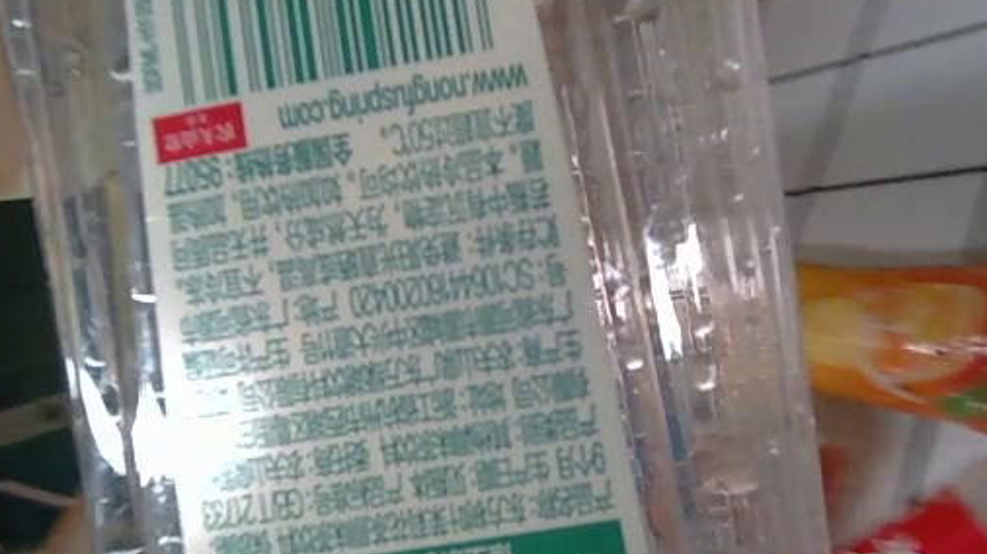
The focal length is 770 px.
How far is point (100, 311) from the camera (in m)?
0.061
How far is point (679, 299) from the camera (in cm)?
6.5
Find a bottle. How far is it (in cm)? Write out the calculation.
Position in the image: (406, 172)
Endpoints: (68, 366), (790, 265)
Span in pixels = √((790 - 68)² + (366 - 265)²) = 729 px
Real span ≈ 6.0 cm
Depth = focal length × real span / span in pixels = 770 × 6.0 / 729 = 6.3 cm
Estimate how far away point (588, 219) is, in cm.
6.4
